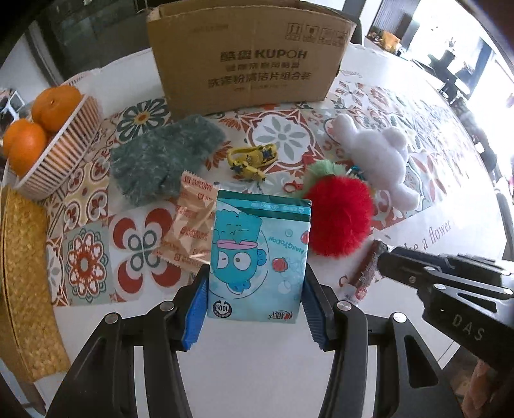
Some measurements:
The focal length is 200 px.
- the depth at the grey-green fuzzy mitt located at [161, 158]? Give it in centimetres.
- Its depth is about 18.1 cm.
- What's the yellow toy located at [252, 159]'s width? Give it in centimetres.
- Looks like 3.7 cm.
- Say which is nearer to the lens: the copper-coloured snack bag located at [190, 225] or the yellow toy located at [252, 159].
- The copper-coloured snack bag is nearer.
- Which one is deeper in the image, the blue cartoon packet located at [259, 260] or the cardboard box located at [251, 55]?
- That's the cardboard box.
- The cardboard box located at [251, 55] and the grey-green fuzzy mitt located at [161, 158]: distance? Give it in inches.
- roughly 5.8 in
